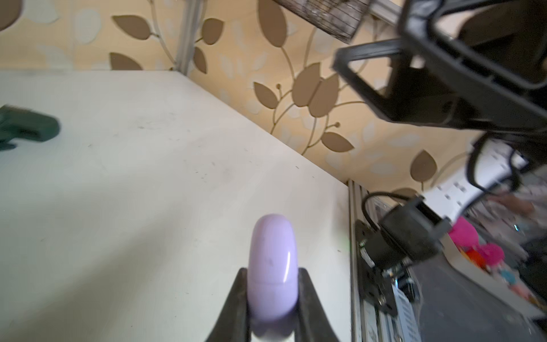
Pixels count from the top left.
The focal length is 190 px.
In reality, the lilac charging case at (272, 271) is 2.0 centimeters wide.
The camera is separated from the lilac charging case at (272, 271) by 7.2 centimeters.
